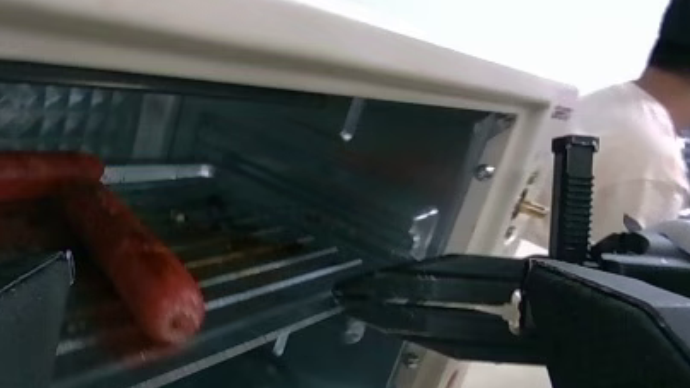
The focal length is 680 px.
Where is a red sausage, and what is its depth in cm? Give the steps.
Location: (152, 282)
Opposite edges: (108, 276), (159, 241)
Apparent span = sqrt((159 - 108)**2 + (276 - 241)**2) = 62 px
Physical span ~ 2.2 cm
Depth = focal length * physical span / apparent span = 680 * 2.2 / 62 = 24.1 cm
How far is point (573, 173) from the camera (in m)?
0.24
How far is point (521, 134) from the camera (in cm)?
27.0
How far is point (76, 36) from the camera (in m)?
0.10
